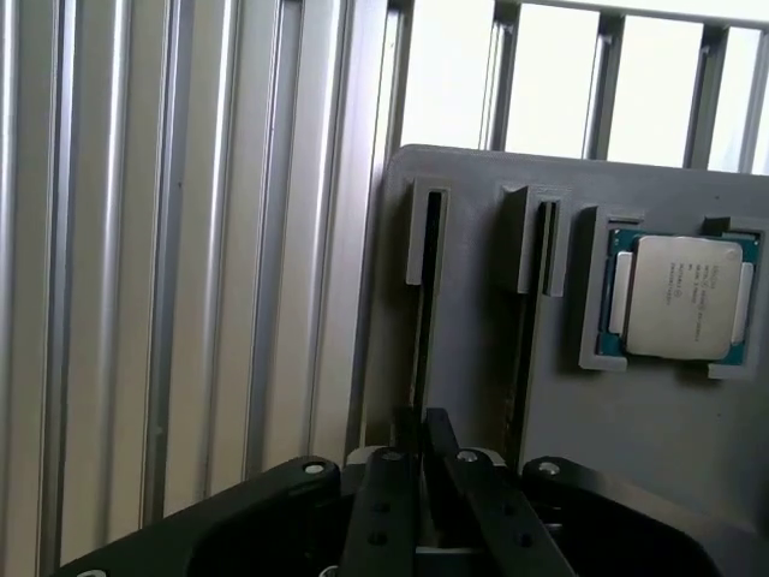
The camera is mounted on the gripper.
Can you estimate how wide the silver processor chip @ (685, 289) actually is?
3.8 cm

